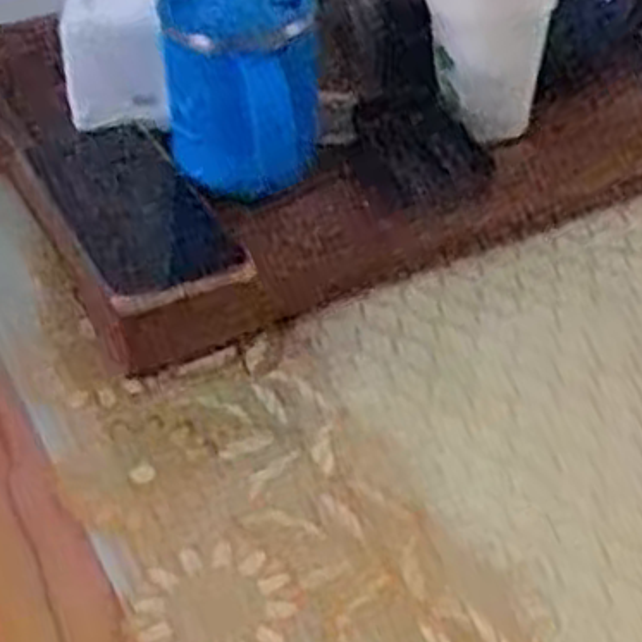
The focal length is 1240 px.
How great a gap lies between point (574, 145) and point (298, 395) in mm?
252

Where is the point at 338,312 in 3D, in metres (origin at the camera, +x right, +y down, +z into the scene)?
(0.010, -0.005, 0.690)

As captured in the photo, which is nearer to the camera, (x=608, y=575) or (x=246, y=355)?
(x=608, y=575)

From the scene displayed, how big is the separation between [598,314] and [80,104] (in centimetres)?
31.7

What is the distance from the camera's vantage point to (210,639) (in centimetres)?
53.8

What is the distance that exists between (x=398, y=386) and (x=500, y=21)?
0.689ft

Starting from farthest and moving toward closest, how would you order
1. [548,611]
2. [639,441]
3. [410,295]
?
1. [410,295]
2. [639,441]
3. [548,611]

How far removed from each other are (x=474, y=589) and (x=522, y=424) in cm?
10.1

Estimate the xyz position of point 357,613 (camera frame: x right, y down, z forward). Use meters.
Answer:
(0.016, 0.126, 0.549)

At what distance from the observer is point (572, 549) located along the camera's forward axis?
57.3 cm

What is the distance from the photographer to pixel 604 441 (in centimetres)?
61.8

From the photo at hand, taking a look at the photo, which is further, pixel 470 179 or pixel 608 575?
pixel 470 179

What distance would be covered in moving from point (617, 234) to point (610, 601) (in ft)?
0.884

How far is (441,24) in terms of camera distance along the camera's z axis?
0.680 metres

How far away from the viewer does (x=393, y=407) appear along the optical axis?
63.5 cm

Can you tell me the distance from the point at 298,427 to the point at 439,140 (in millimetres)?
206

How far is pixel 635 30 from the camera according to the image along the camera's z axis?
30.60 inches

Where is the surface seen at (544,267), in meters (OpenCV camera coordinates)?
(0.130, -0.031, 0.727)

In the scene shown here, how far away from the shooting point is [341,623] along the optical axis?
54.5cm

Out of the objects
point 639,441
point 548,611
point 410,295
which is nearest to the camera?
point 548,611

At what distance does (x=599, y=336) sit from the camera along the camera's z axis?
0.682 meters

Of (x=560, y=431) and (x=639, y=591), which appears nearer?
(x=639, y=591)

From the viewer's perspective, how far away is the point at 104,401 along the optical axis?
63.4 cm
